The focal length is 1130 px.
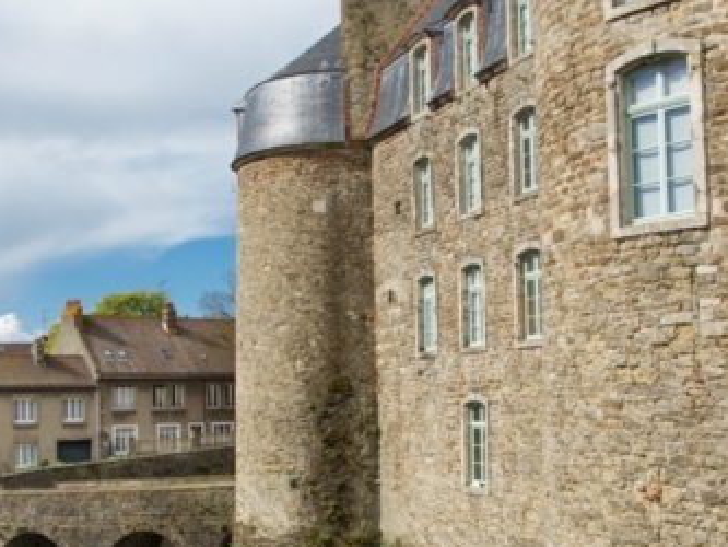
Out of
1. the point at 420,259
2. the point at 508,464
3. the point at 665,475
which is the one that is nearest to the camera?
the point at 665,475

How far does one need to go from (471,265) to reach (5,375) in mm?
27721

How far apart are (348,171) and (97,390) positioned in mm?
24260

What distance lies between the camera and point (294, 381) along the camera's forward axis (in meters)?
16.8

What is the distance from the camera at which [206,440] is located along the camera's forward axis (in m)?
40.7

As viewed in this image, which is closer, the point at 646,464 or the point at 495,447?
the point at 646,464

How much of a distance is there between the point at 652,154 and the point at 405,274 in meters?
8.51

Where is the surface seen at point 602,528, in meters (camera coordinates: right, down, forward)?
(1.64, 1.76, 7.67)

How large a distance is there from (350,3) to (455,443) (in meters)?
7.33

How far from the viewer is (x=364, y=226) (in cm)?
1701

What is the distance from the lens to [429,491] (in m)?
15.1

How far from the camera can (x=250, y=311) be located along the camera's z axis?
17.4 metres

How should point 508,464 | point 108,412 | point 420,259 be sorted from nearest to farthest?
point 508,464
point 420,259
point 108,412

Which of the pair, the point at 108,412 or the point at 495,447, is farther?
the point at 108,412

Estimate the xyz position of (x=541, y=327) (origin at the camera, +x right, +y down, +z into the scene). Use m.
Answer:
(2.06, 0.63, 13.10)

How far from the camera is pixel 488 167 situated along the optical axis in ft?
46.2

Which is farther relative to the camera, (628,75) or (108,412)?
(108,412)

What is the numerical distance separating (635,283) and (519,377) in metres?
5.93

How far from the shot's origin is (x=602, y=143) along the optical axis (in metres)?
7.88

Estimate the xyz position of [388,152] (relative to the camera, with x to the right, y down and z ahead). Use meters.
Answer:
(0.35, -1.76, 16.67)

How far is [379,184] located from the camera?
16.9 m

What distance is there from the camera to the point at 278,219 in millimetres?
17199

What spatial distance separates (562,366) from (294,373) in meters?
8.99
